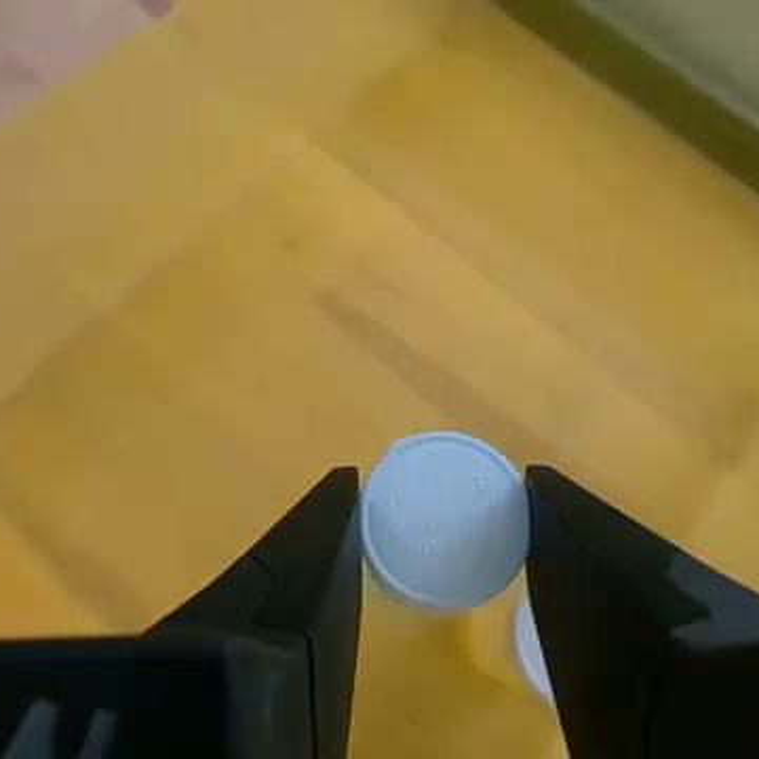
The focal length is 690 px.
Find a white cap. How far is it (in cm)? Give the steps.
Location: (443, 496)
Edges: (444, 433), (444, 610)
Size in the image = 610 - 433 = 177 px
Actual size ≈ 2.5 cm
Distance = focal length × actual size / size in the image = 690 × 2.5 / 177 = 9.7 cm
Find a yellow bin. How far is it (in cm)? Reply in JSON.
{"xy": [620, 235], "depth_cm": 22.0}
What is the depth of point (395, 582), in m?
0.096
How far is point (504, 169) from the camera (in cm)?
22.5
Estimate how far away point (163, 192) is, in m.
0.209
